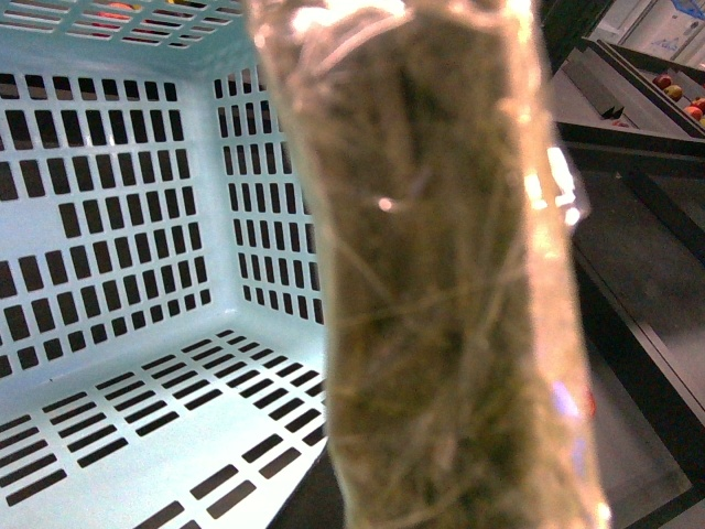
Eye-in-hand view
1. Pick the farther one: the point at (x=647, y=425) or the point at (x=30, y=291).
the point at (x=647, y=425)
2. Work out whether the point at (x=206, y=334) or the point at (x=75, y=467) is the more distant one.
the point at (x=206, y=334)
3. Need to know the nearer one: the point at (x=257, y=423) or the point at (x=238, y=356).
the point at (x=257, y=423)
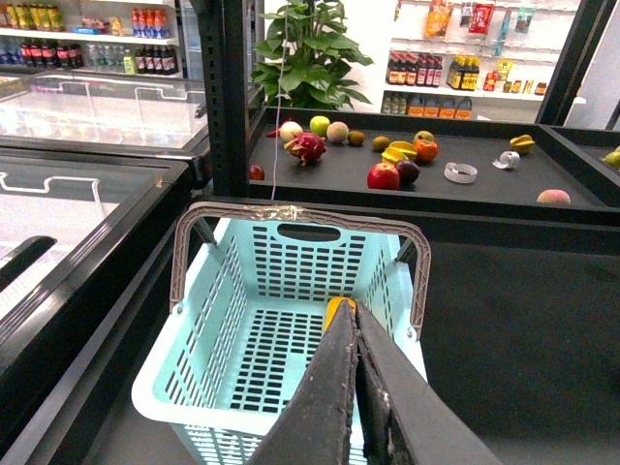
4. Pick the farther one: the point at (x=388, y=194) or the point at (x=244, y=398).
the point at (x=388, y=194)
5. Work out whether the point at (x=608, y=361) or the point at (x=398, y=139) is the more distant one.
the point at (x=398, y=139)
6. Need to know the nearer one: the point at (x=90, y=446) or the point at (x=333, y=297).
the point at (x=90, y=446)
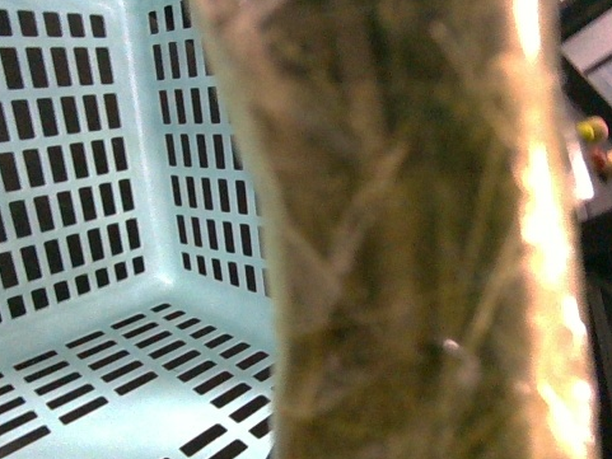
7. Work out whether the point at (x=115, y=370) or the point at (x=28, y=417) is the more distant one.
the point at (x=115, y=370)
